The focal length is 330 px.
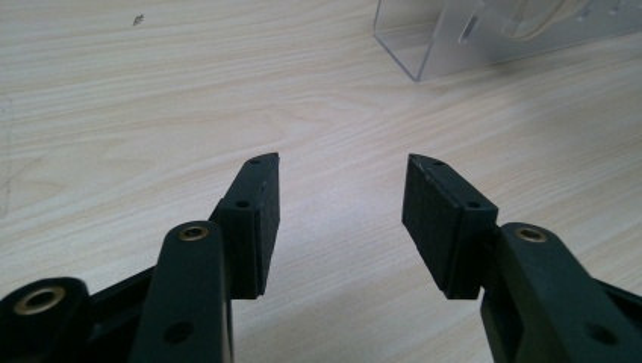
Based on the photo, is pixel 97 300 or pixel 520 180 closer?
pixel 97 300

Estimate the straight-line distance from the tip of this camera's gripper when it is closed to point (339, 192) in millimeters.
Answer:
63

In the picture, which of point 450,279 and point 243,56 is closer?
point 450,279

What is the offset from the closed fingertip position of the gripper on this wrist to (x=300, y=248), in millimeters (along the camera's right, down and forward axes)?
(-20, 30, 43)

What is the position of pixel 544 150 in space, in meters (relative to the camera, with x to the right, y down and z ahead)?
(0.143, -0.020, 0.208)

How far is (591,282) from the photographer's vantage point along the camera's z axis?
0.058 metres

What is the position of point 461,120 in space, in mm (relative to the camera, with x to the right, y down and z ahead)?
(92, -41, 217)

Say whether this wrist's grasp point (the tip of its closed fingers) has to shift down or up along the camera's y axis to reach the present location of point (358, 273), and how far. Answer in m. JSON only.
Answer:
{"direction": "down", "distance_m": 0.040}

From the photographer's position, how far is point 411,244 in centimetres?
16.1

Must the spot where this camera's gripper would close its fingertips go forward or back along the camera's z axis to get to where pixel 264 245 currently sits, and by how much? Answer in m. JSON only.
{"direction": "back", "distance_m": 0.028}

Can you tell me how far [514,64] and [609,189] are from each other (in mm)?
121

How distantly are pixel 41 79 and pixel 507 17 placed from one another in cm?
30.0

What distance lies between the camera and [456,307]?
145mm

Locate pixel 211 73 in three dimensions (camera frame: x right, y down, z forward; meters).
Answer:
(-0.074, -0.073, 0.220)

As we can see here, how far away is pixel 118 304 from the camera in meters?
0.065

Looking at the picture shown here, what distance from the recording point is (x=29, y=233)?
14.6 centimetres

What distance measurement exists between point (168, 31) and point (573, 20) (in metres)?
0.307

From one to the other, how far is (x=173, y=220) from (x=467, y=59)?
0.221 meters

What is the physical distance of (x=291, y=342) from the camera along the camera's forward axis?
0.131 meters

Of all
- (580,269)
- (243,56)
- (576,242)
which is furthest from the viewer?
(243,56)

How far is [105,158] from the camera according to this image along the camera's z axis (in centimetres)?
17.3

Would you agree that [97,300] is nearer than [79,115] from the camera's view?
Yes

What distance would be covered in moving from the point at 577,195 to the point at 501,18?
122mm

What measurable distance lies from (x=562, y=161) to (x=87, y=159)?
277mm

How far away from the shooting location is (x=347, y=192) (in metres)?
0.175

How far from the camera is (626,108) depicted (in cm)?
24.2

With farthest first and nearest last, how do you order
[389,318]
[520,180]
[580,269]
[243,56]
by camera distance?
[243,56]
[520,180]
[389,318]
[580,269]
